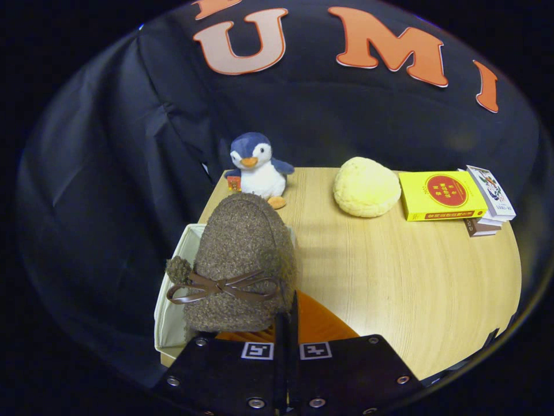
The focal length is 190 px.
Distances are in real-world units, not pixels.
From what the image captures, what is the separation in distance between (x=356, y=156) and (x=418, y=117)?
284 mm

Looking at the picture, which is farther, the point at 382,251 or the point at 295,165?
the point at 295,165

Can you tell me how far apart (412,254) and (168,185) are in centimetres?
91.4

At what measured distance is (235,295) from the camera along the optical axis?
0.328 ft

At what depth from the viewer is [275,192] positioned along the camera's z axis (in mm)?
488

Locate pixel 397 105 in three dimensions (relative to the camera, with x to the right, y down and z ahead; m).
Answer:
(0.353, -0.361, 0.401)

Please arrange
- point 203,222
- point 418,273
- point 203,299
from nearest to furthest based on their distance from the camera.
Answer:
point 203,299 < point 418,273 < point 203,222

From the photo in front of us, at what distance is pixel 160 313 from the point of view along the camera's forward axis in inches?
7.50

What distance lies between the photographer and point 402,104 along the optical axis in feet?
1.279

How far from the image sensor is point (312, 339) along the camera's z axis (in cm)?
7.3

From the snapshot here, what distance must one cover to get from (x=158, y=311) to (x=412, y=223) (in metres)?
0.575

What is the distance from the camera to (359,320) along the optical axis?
28.2 cm

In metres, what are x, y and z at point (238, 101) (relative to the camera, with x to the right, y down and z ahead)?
(-0.141, -0.430, 0.560)

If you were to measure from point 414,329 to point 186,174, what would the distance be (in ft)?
3.335

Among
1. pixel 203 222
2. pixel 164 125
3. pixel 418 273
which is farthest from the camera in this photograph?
pixel 164 125

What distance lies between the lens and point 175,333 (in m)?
0.198

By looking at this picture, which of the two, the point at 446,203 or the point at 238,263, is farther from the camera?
the point at 446,203

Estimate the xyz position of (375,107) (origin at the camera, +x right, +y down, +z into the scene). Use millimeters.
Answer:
(289, -354, 436)

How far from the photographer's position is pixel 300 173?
1.972 ft

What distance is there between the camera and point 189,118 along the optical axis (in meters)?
0.654

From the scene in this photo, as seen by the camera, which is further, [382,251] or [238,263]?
[382,251]

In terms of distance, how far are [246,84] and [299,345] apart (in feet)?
2.293

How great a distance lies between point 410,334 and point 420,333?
26 millimetres
